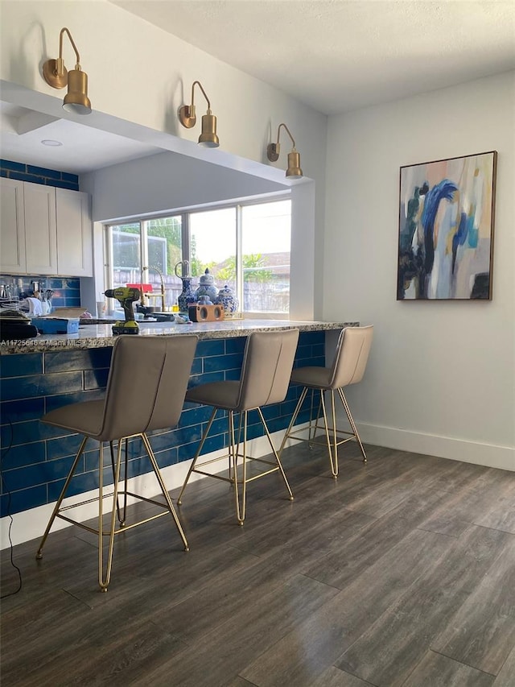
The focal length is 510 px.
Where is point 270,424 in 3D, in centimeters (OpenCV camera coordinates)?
(10, 59, 377)

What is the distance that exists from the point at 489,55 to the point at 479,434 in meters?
2.38

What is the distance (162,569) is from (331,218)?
2.96m

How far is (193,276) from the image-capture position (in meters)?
5.14

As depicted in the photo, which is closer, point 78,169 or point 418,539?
point 418,539

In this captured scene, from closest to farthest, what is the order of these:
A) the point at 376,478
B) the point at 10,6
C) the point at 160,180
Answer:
1. the point at 10,6
2. the point at 376,478
3. the point at 160,180

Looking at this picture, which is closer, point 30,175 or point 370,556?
point 370,556

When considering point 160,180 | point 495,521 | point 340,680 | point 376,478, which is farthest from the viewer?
point 160,180

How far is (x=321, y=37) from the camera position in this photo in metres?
2.85

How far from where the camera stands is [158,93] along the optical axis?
278cm

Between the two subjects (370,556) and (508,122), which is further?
(508,122)

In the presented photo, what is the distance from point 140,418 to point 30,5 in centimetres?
183

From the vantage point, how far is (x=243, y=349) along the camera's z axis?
3.52 metres

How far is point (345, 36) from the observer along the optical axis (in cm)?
284

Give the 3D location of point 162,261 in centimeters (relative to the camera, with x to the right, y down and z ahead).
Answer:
(-101, -87, 543)

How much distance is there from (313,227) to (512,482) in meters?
2.27

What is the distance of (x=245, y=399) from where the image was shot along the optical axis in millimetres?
2568

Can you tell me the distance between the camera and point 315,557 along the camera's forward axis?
2.24m

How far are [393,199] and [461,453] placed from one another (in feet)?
6.18

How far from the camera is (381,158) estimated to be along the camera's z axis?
12.6 ft

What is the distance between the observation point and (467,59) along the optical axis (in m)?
3.10

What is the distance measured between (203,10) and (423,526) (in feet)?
9.17

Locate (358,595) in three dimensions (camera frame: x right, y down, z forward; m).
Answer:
(0.38, 0.96, 1.95)
